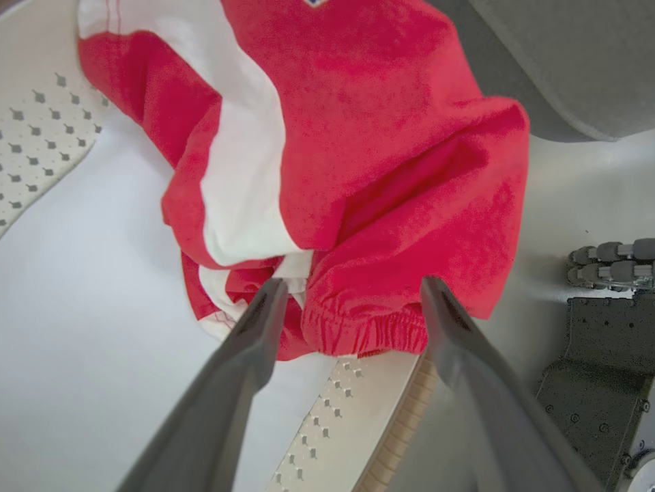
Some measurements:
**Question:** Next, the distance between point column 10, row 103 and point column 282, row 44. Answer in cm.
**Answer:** 13.5 cm.

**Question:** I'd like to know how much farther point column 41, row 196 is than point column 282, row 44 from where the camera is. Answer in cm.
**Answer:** 8.5 cm.

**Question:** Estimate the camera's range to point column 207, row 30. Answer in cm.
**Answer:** 14.0 cm.

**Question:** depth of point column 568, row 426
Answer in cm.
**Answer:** 31.0 cm.

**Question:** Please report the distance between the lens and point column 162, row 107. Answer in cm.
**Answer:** 16.3 cm.

